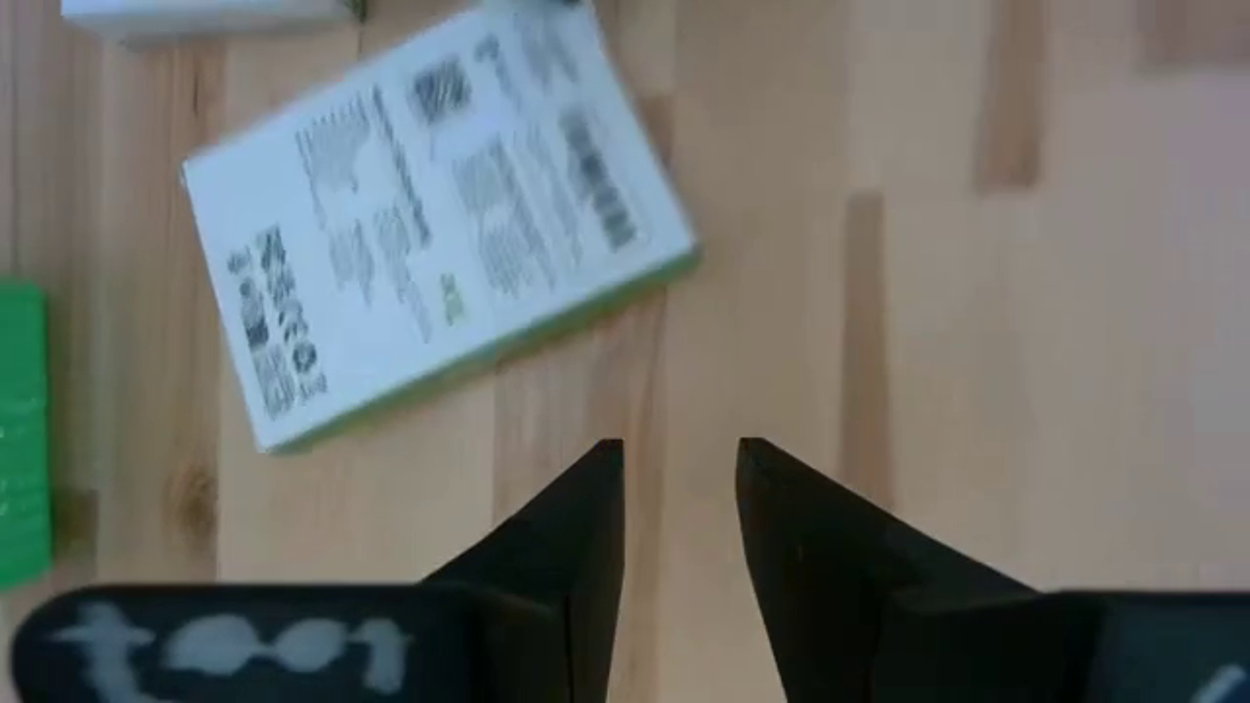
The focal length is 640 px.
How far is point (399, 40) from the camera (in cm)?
17.3
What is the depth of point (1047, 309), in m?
0.147
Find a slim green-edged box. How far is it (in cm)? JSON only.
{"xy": [24, 319], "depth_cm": 17.8}
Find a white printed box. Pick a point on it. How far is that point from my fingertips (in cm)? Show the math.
Where the fingertips would meet: at (688, 469), depth ≈ 11.0 cm
White printed box: at (440, 211), depth ≈ 15.3 cm
Forward = object depth − fingertip depth = 15.3 − 11.0 = 4.3 cm
Right of the fingertips ≈ -5.6 cm
Down from the fingertips ≈ -5.5 cm
Total distance = √(forward² + right² + down²) = √(4.3² + (-5.6)² + (-5.5)²) = 8.9 cm
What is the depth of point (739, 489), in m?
0.100
